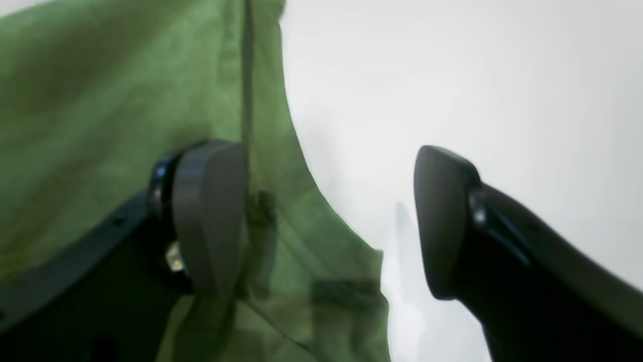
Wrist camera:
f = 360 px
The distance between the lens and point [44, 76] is 6 inches.
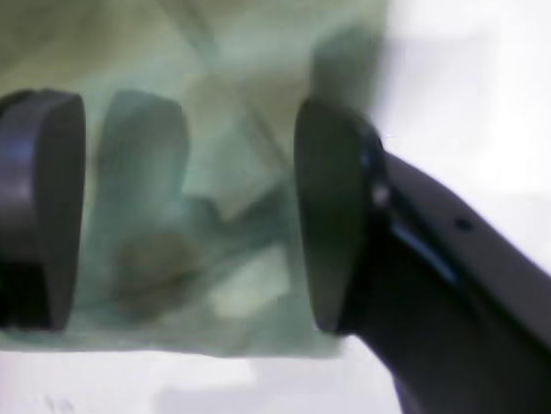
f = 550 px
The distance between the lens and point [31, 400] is 8 inches.
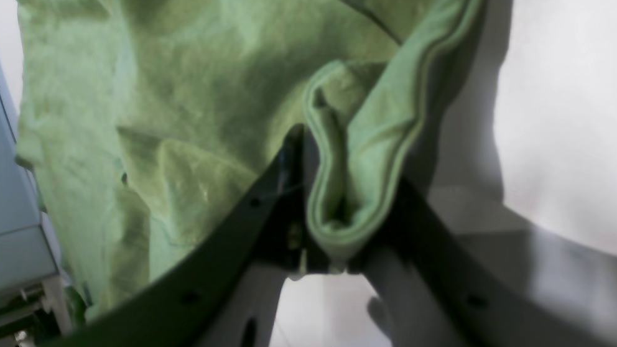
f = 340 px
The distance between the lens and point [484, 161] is 4 inches.
